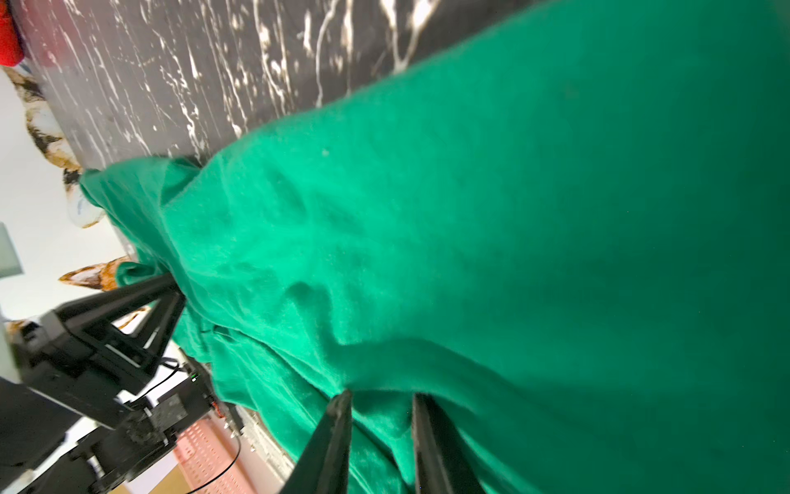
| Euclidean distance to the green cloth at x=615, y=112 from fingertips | 95 mm. |
